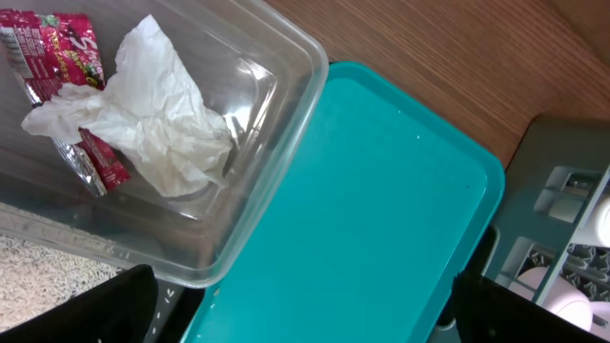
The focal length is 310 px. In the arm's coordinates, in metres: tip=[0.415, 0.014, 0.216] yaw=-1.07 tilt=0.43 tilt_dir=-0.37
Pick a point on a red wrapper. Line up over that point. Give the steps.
Red wrapper: pixel (50, 42)
Spot straight below the gripper: (229, 167)
Offset right in the image ≈ -0.125 m
Offset up in the image ≈ 0.101 m
Image right, in the arm's axes = (cos(yaw), sin(yaw)) = (cos(-1.07), sin(-1.07)) = (0.480, -0.877)
Image up, in the arm's axes = (-sin(yaw), cos(yaw)) = (0.877, 0.480)
Move = offset right · image right + offset up · image up = -0.125 · (0.480, -0.877) + 0.101 · (0.877, 0.480) = (0.029, 0.158) m
New position = tip + move = (0.415, 0.014) + (0.029, 0.158) = (0.444, 0.172) m
Distance to move = √(0.029² + 0.158²) = 0.161 m
Lined up already (within 0.02 m)? 0.161 ≥ 0.02, so no
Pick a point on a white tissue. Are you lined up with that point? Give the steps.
White tissue: pixel (149, 115)
Spot straight below the gripper: (229, 167)
Offset right in the image ≈ -0.063 m
Offset up in the image ≈ 0.050 m
Image right, in the arm's axes = (cos(yaw), sin(yaw)) = (cos(-1.07), sin(-1.07)) = (0.480, -0.877)
Image up, in the arm's axes = (-sin(yaw), cos(yaw)) = (0.877, 0.480)
Move = offset right · image right + offset up · image up = -0.063 · (0.480, -0.877) + 0.050 · (0.877, 0.480) = (0.014, 0.079) m
New position = tip + move = (0.415, 0.014) + (0.014, 0.079) = (0.429, 0.093) m
Distance to move = √(0.014² + 0.079²) = 0.080 m
Lined up (within 0.02 m)? 0.080 ≥ 0.02, so no
